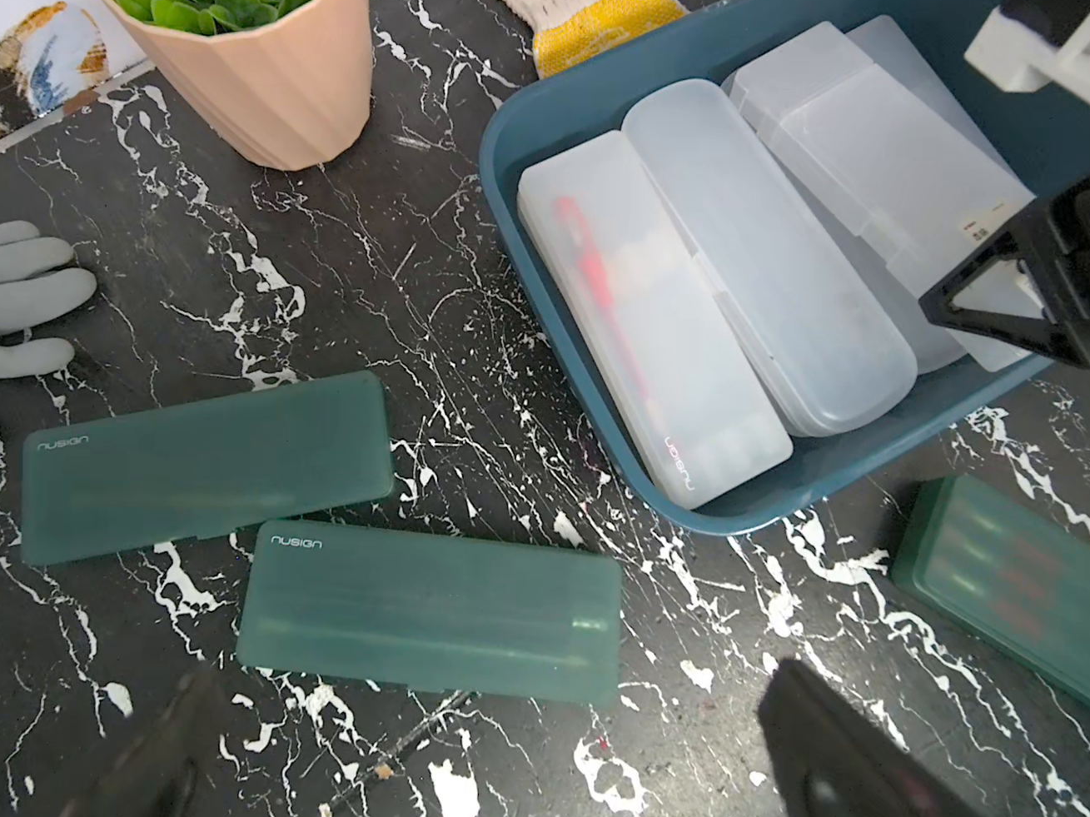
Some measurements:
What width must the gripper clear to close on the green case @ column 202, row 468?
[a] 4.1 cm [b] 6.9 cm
[b]
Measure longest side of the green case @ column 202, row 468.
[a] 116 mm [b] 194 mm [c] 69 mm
[b]
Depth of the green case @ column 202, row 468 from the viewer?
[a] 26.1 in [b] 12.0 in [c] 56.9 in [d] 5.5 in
[b]
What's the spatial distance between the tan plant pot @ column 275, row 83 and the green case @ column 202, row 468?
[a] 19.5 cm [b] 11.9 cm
[a]
